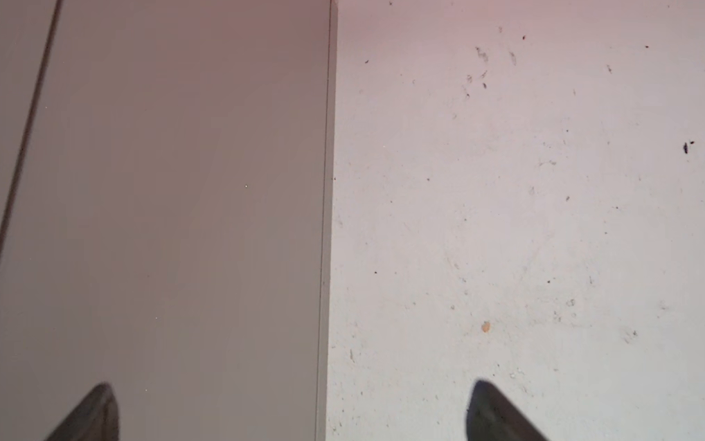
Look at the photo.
[request] how much farther is the spot at (x=419, y=284) compared to the spot at (x=5, y=370)
[millimetres] Digits only.
[reply] 299
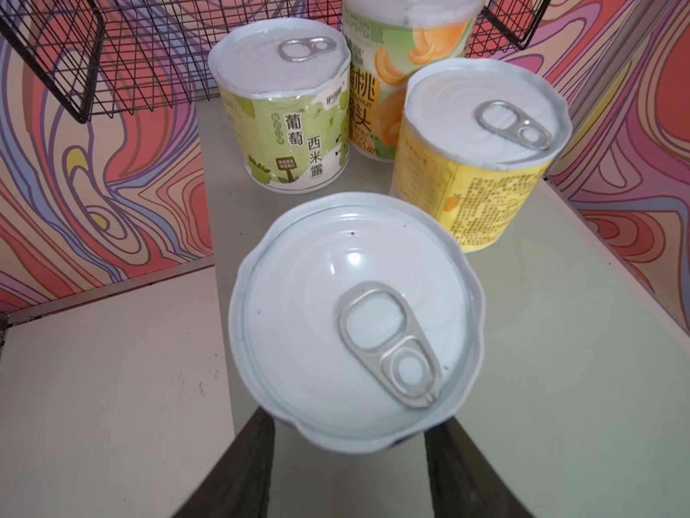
[request] how much farther is the spot at (x=207, y=35) compared to the spot at (x=502, y=321)
[millimetres] Digits only.
[reply] 186
